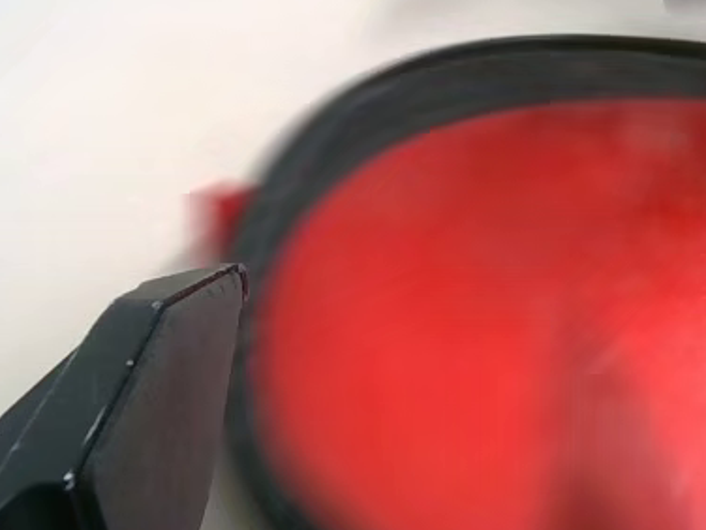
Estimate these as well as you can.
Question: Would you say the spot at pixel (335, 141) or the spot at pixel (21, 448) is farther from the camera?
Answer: The spot at pixel (335, 141).

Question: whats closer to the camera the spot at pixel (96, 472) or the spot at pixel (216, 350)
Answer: The spot at pixel (96, 472).

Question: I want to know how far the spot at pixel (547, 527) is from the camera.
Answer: 127 millimeters.

